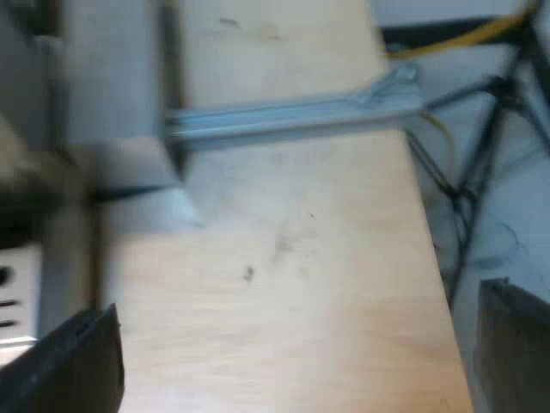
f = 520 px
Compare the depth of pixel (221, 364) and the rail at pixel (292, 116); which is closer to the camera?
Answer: Pixel (221, 364).
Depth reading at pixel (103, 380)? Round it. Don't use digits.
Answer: Ten centimetres.
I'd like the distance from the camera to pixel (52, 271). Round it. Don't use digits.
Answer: Forty-one centimetres.
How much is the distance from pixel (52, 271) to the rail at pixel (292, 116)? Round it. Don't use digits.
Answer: Twenty-five centimetres.
